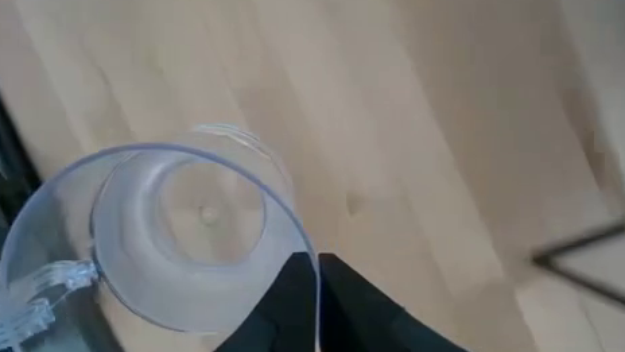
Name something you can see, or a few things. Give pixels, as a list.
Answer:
- clear cup (162, 233)

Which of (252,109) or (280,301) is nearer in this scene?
(280,301)

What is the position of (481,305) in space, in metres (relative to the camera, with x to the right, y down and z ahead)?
(0.137, 0.106, 0.361)

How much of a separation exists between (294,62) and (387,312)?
316 mm

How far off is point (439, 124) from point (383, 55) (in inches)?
2.83

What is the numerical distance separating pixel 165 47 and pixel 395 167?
0.22 m

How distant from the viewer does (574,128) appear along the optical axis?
1.181ft

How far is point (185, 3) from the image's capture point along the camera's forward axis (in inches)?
14.53

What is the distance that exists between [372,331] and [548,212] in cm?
34.1

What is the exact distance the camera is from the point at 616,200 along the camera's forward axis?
358mm

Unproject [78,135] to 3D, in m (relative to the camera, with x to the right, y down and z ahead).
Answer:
(-0.206, -0.036, 0.372)

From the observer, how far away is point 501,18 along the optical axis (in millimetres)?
362

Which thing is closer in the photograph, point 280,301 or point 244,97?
point 280,301

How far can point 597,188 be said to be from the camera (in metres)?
0.36

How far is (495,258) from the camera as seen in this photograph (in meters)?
0.36

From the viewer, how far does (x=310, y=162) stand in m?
0.37

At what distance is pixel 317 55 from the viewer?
36.6cm
